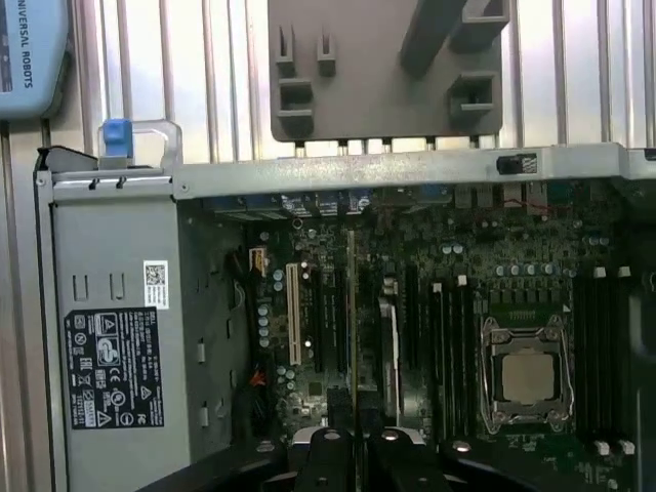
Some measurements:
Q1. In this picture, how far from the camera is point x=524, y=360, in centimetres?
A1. 34.4 centimeters

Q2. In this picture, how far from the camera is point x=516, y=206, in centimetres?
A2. 32.2 centimeters

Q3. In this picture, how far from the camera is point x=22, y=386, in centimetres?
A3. 37.7 centimeters

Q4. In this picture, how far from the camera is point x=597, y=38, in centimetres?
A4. 36.1 centimeters

